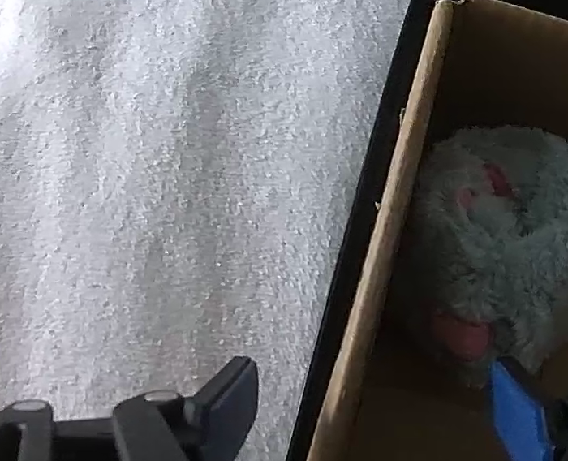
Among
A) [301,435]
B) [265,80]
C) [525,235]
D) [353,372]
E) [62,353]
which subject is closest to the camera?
[353,372]

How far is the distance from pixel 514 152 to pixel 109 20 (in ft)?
0.81

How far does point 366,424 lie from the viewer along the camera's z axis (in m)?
0.20

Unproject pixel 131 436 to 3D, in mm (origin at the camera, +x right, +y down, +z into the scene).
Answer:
(-24, 31, 88)

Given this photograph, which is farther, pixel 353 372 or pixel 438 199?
pixel 438 199

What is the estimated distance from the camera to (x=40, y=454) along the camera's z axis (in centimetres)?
8.2

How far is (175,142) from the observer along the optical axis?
275 mm

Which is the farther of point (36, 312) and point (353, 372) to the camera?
point (36, 312)

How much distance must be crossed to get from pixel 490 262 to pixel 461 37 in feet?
0.25

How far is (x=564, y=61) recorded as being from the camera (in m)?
0.18

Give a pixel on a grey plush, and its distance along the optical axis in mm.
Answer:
(513,237), 166 mm

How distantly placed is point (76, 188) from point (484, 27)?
0.19 m

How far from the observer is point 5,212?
0.900 ft

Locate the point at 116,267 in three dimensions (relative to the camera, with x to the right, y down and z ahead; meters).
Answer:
(-0.072, 0.016, 0.250)

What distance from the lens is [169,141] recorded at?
0.904ft

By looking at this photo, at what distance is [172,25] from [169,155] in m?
0.09

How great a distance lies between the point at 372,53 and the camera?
0.29 meters

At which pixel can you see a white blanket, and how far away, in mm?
[58,91], 303 mm

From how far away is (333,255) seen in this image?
0.799 feet
